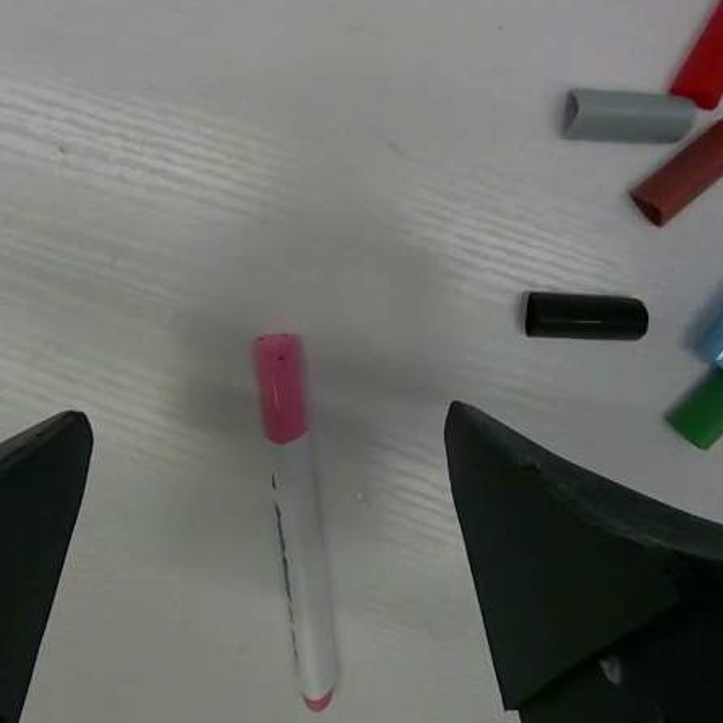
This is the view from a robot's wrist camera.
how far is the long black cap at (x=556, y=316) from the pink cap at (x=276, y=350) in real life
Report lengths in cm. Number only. 7.8
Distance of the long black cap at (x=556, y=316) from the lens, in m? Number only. 0.175
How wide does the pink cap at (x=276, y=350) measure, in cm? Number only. 1.3
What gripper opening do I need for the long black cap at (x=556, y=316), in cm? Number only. 1.2
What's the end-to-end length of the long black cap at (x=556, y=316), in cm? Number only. 3.3
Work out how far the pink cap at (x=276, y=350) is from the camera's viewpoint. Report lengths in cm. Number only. 18.3
